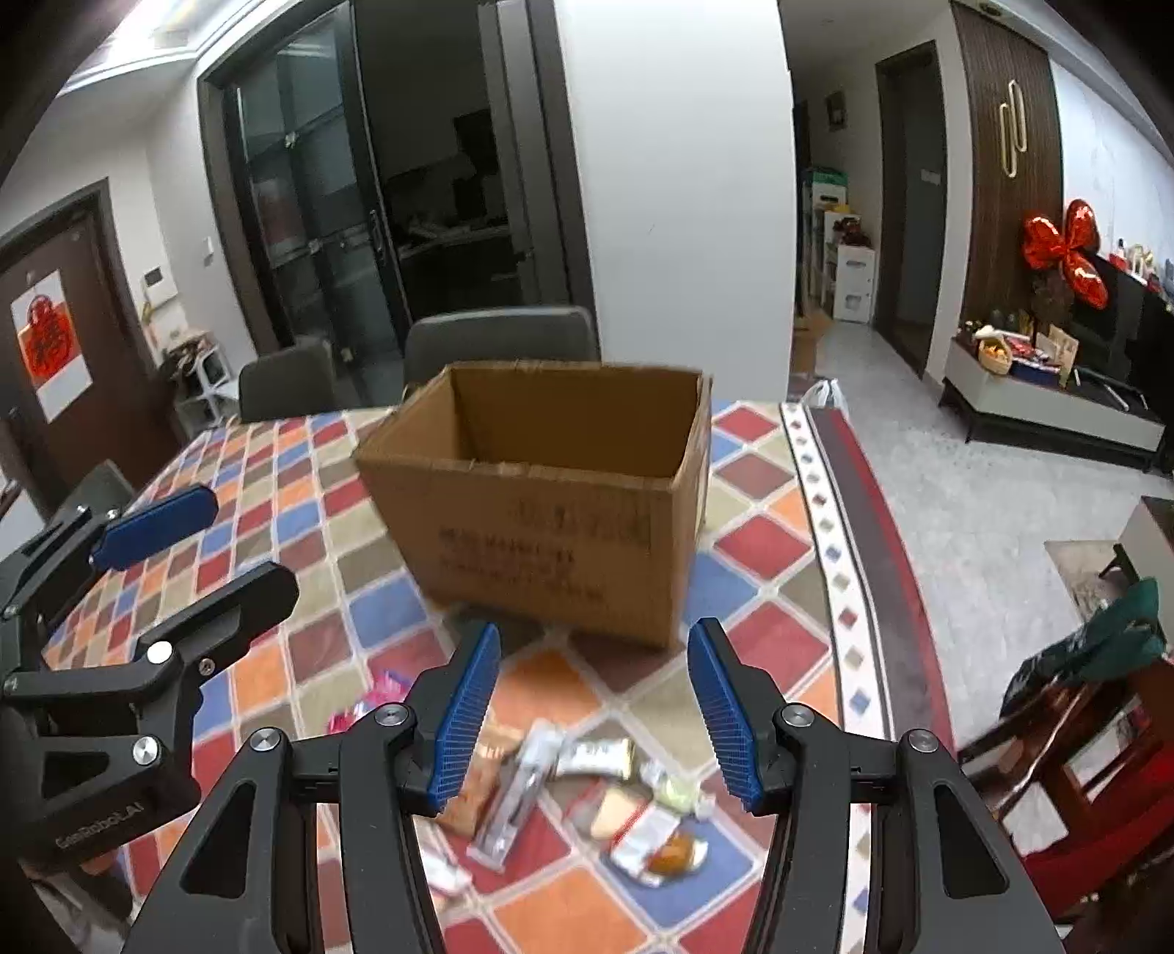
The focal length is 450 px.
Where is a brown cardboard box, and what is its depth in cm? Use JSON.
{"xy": [532, 488], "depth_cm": 24.3}
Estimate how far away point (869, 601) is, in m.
0.314
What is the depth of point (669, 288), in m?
1.185
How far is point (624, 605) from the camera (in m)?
0.288
